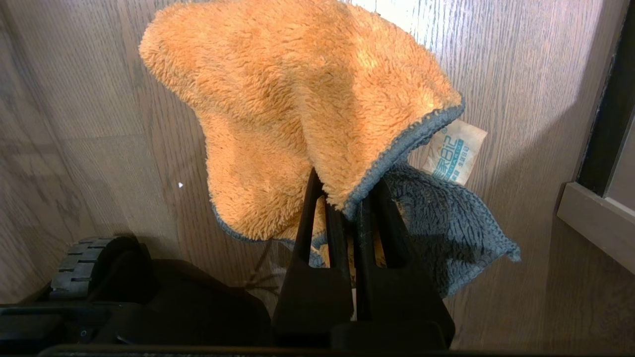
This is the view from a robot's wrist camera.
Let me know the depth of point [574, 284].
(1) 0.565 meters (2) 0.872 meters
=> 1
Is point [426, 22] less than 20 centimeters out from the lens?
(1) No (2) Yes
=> 1
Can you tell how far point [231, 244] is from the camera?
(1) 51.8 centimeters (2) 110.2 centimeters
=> 1
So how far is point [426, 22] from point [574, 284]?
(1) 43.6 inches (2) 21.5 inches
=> 2
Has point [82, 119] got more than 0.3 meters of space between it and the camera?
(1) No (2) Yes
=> 2
